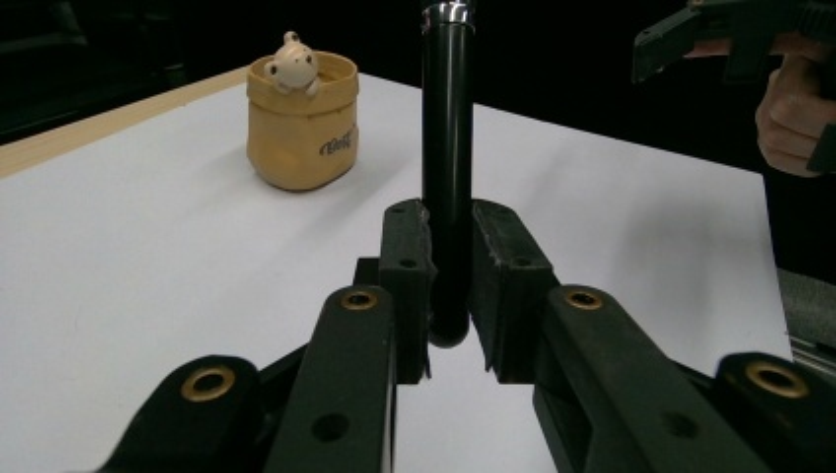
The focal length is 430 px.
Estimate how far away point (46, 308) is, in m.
0.220
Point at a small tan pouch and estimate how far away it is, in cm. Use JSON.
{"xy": [302, 133], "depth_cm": 28.7}
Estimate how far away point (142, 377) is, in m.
0.195
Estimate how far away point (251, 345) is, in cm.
21.2
